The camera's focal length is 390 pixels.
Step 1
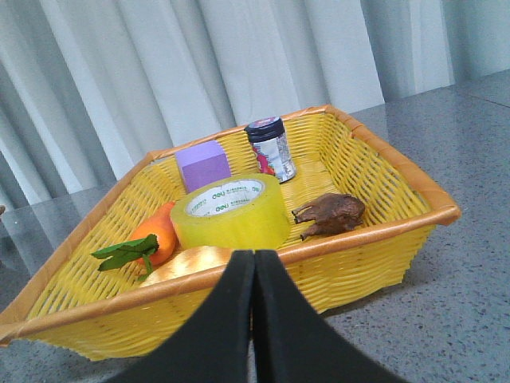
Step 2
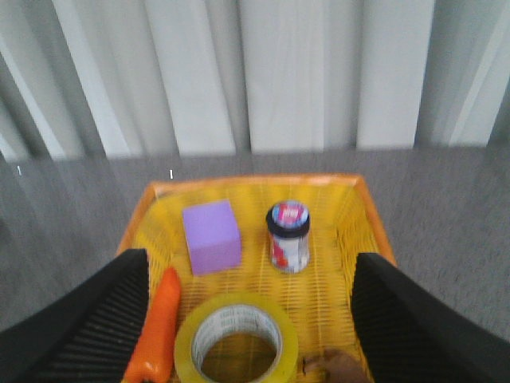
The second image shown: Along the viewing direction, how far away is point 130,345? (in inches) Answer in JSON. {"value_in": 3.9}
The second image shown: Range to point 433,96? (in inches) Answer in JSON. {"value_in": 25.0}
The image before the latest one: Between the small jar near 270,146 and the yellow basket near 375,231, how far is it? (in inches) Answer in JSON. {"value_in": 10.8}
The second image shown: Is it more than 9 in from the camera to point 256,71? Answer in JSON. {"value": true}
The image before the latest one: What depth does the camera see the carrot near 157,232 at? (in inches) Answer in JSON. {"value_in": 14.9}
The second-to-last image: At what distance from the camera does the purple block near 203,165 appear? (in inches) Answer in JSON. {"value_in": 19.0}
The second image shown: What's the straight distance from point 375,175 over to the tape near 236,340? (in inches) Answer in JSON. {"value_in": 13.4}
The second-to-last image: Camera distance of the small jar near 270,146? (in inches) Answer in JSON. {"value_in": 18.8}
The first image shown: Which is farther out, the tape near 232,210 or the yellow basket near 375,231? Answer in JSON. {"value": "tape"}
